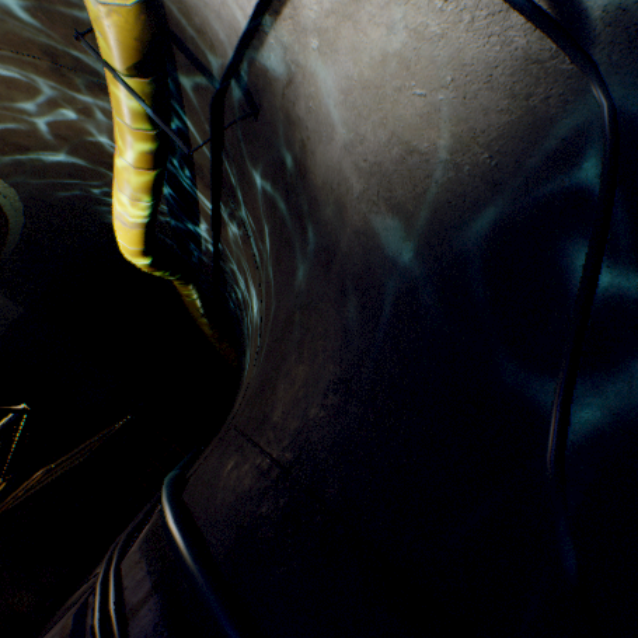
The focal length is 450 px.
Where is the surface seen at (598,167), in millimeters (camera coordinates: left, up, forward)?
(-912, 488, 1427)

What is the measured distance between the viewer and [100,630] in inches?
87.8

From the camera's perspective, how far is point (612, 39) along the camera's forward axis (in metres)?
1.33

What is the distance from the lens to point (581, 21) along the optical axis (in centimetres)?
138

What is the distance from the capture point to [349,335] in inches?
91.3

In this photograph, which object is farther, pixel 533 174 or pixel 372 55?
pixel 372 55

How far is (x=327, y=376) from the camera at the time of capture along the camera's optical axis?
2.37 metres

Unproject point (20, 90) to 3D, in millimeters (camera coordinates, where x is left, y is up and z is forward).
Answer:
(2909, 2216, 5103)

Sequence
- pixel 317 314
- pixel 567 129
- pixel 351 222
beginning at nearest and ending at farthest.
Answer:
pixel 567 129 < pixel 351 222 < pixel 317 314

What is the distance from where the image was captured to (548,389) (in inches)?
60.3

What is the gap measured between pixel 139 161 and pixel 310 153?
6.97ft

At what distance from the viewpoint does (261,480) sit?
7.85 ft

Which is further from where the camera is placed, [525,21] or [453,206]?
[453,206]

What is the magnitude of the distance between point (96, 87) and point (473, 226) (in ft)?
14.6

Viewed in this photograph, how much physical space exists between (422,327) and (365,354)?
14.1 inches

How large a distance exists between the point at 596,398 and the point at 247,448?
2.01 meters

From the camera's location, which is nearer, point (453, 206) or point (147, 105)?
point (453, 206)

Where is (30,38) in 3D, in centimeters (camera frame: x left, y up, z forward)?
(242, 235, 444)

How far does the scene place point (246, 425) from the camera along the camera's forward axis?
2995 mm

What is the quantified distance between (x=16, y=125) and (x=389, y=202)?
5226 mm

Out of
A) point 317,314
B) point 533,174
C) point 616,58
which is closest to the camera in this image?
point 616,58

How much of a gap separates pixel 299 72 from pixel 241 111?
3.09 feet

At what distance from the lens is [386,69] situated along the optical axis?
6.73 ft
